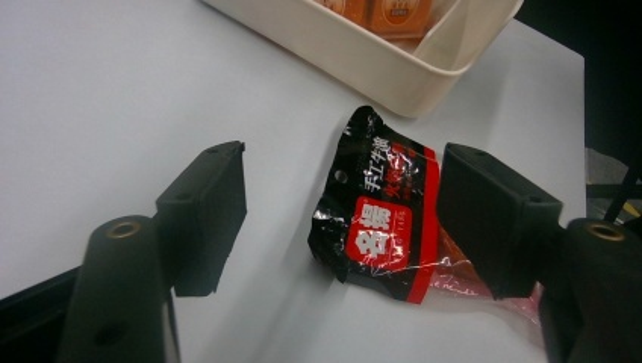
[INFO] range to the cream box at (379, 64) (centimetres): 20.8
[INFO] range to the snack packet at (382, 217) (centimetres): 18.1
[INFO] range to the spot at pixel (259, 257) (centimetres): 16.2
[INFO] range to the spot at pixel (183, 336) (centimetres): 13.6
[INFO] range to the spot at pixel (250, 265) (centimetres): 15.9
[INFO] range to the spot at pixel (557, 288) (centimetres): 6.8
